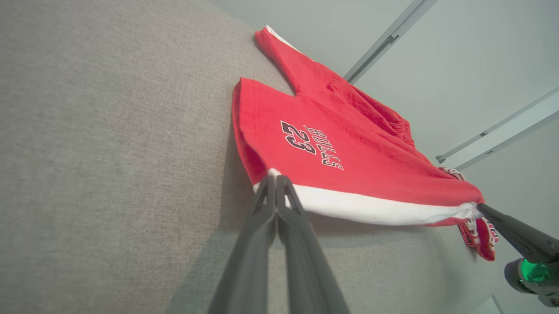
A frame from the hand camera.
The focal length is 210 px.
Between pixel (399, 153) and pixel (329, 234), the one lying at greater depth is pixel (399, 153).
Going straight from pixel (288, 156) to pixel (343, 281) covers 11.6 centimetres.
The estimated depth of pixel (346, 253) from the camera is 19.3 centimetres.
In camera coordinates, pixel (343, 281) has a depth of 18.0 centimetres.
